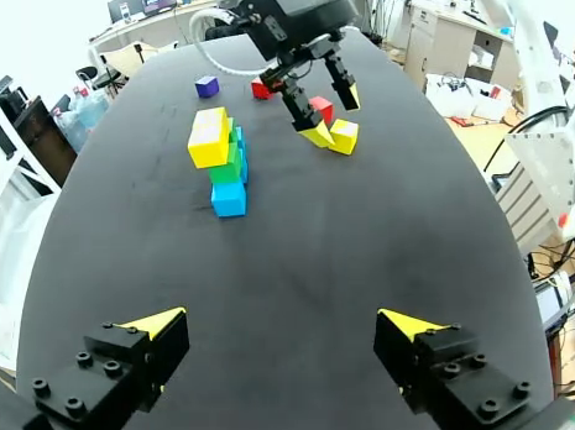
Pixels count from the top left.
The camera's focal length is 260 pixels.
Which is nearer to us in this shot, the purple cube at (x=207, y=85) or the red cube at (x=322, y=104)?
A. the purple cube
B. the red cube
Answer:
B. the red cube
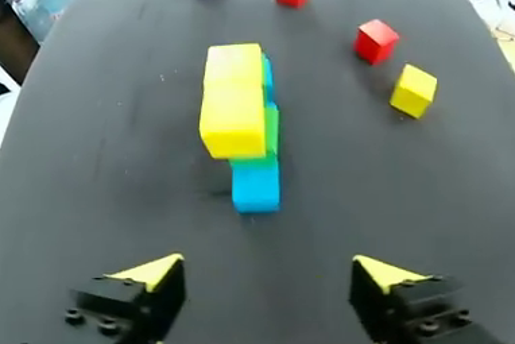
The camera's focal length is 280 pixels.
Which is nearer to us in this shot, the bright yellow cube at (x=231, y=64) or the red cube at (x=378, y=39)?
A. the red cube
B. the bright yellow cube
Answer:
B. the bright yellow cube
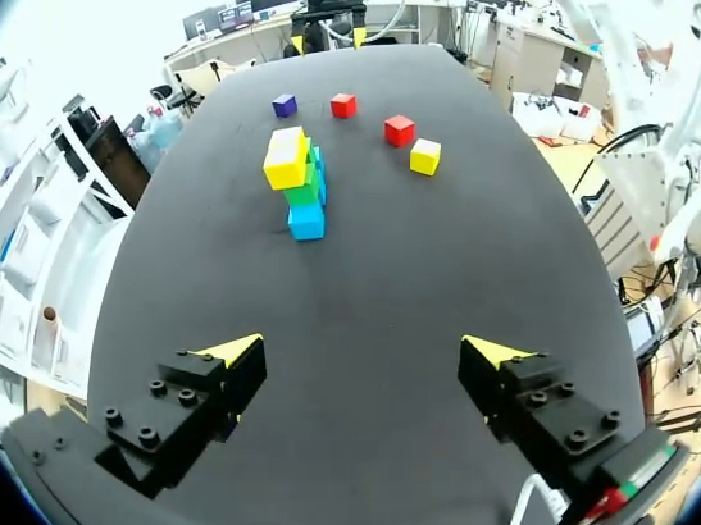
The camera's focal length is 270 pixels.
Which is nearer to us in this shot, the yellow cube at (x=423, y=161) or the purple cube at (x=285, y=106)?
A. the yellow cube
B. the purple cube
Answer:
A. the yellow cube
